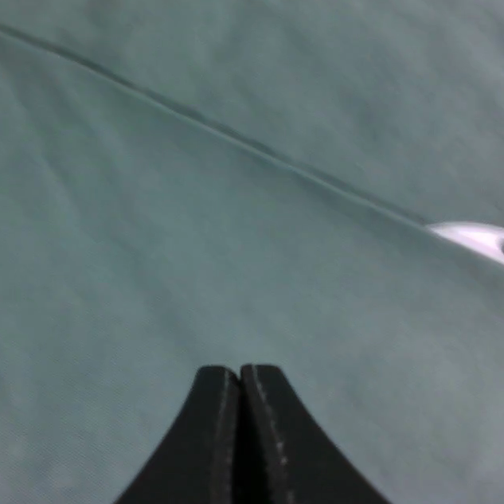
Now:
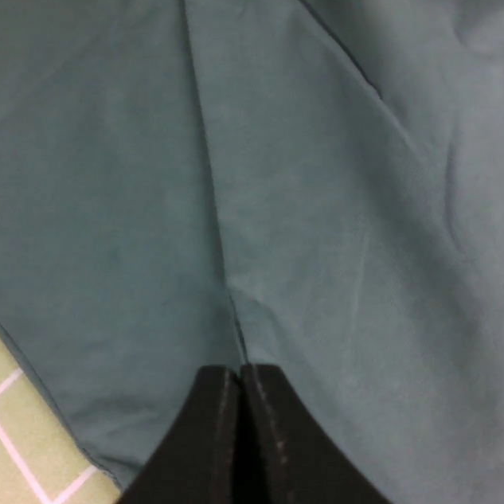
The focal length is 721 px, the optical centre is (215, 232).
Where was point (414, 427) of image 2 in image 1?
[115, 319]
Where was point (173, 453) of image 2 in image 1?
on the gripper
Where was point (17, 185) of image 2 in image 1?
out of view
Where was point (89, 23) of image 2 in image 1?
out of view
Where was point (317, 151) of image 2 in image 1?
out of view
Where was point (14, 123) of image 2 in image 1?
out of view
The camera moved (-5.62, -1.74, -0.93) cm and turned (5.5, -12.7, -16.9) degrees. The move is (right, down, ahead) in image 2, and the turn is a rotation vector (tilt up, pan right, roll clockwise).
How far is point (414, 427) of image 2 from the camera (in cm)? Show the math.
Match in image 1: (115, 319)
Lens distortion: small
Without the rotation = (115, 319) rotated by (-5.5, 12.7, 16.9) degrees = (242, 379)
Disparity in x = 242 - 414 = -172 px
Pixels from centre = 242 - 215 = 27 px
Depth = (focal length * move right - pixels from centre * move ahead) / disparity = (721 * (-5.62) - 27 * (-0.93)) / (-172) = (-4052.02 - (-25.11)) / (-172) = -4026.91 / (-172) = 23.4 cm
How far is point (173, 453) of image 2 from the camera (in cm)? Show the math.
Match in image 1: it moves with the camera, so can't triangulate
Estimated depth ~ 8.7 cm
